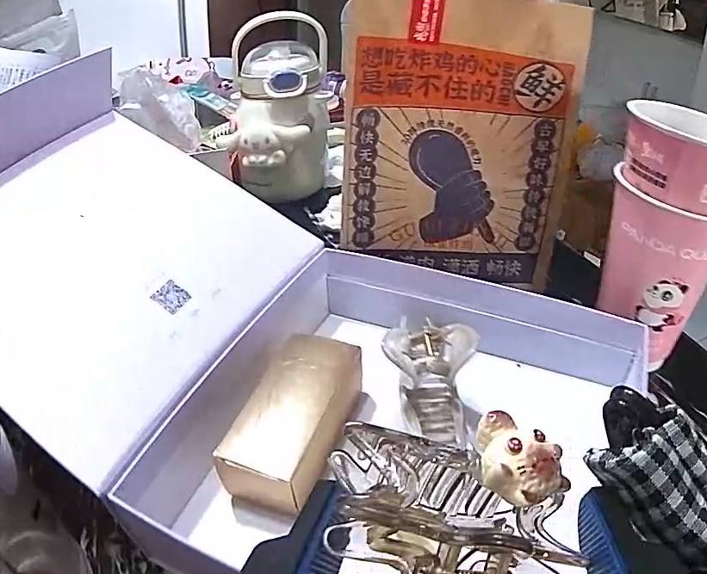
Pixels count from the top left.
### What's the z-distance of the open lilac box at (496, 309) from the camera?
32.8cm

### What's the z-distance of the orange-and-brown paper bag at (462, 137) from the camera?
32.6cm

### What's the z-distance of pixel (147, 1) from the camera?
82.2cm

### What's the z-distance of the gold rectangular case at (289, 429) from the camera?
25.6cm

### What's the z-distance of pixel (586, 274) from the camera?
43.1cm

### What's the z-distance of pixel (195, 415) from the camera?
26.2cm

